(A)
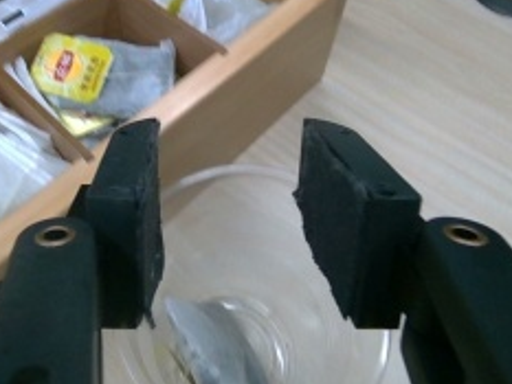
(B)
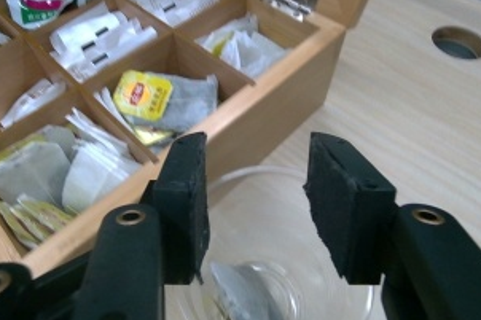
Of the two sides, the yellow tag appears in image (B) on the left.
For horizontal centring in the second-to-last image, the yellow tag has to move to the right.
